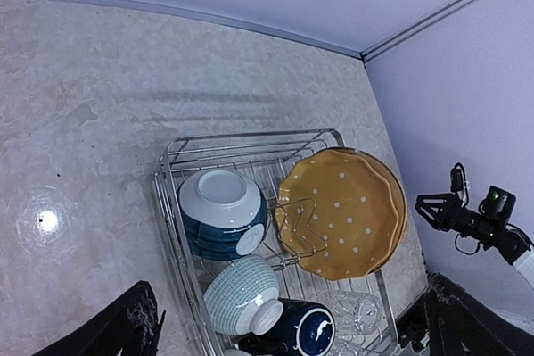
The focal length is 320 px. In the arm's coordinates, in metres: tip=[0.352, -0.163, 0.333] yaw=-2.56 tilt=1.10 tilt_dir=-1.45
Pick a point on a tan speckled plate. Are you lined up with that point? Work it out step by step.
Tan speckled plate: at (355, 218)
Where the gripper would land if it went straight down: (111, 281)
Offset right in the image ≈ 0.292 m
Offset up in the image ≈ 0.105 m
Image right, in the arm's axes = (cos(yaw), sin(yaw)) = (cos(-2.56), sin(-2.56)) = (-0.836, -0.549)
Image up, in the arm's axes = (-sin(yaw), cos(yaw)) = (0.549, -0.836)
Move = offset right × image right + offset up × image up = 0.292 × (-0.836, -0.549) + 0.105 × (0.549, -0.836) = (-0.186, -0.248) m
Goal = tip + move = (0.352, -0.163) + (-0.186, -0.248) = (0.166, -0.411) m
Distance to move = √((-0.186)² + (-0.248)²) = 0.310 m
Lined up (within 0.02 m)? 0.310 ≥ 0.02, so no
